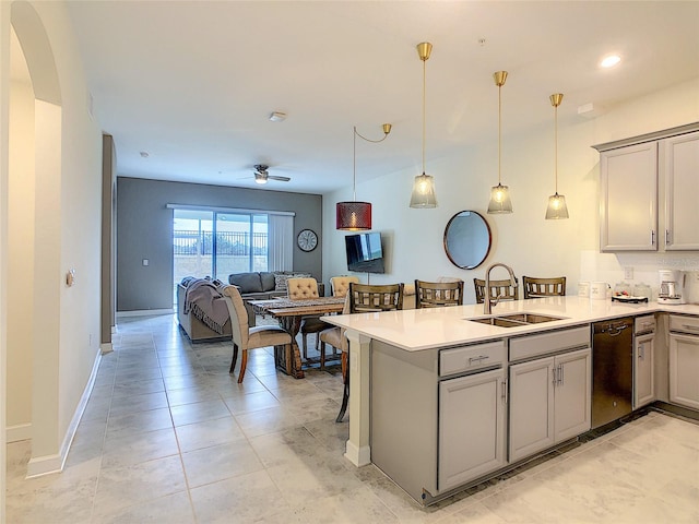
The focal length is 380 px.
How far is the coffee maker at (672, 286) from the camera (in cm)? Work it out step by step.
Opposite edges: (672, 269), (672, 304)
Actual size ≈ 29.5 cm
Size in the image = 304 - 269 = 35 px
Distance from the camera = focal length * actual size / size in the image = 380 * 29.5 / 35 = 320.3 cm
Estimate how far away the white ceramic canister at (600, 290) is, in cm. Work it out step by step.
Opposite edges: (589, 290), (610, 290)
Actual size ≈ 19.9 cm
Size in the image = 610 - 589 = 21 px
Distance from the camera = focal length * actual size / size in the image = 380 * 19.9 / 21 = 360.1 cm
